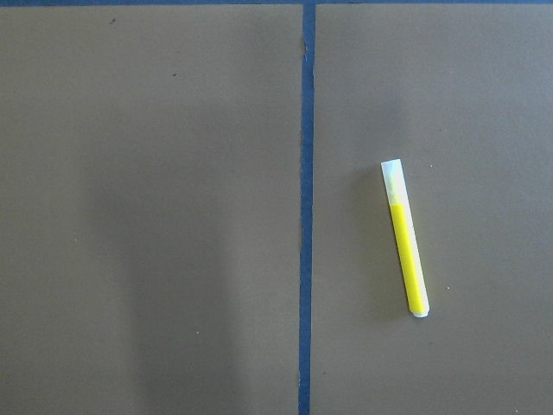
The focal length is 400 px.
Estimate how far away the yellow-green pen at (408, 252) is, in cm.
33.4
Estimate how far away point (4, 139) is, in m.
0.334
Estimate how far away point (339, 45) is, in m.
0.323
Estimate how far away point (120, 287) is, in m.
0.344
